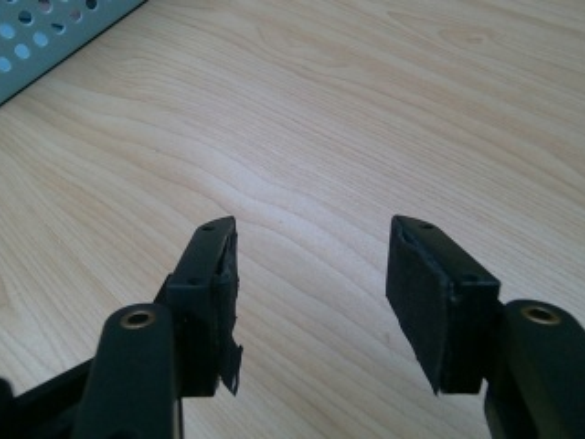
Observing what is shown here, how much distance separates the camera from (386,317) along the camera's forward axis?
0.583ft

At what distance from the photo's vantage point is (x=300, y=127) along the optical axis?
237 millimetres

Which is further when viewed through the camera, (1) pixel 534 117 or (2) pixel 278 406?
(1) pixel 534 117

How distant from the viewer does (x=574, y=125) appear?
8.76 inches

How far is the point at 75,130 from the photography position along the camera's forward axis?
0.250 m

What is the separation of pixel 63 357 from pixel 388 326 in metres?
0.149

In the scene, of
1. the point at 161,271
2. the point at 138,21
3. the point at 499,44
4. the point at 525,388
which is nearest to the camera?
the point at 525,388

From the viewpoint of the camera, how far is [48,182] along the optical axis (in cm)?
23.1

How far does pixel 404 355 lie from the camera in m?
0.169

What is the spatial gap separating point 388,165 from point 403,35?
0.360ft

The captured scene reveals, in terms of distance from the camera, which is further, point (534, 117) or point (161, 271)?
point (534, 117)

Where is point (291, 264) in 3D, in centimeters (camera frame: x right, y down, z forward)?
(-0.1, 2.2, 19.4)

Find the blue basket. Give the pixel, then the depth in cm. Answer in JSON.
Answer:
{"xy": [2, 46], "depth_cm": 24.8}

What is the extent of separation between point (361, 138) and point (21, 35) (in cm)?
23.1

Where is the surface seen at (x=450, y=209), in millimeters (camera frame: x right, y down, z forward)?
(79, -5, 203)

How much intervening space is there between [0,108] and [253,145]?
7.29 inches

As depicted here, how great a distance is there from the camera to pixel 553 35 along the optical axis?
0.258 m

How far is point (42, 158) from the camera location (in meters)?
0.241
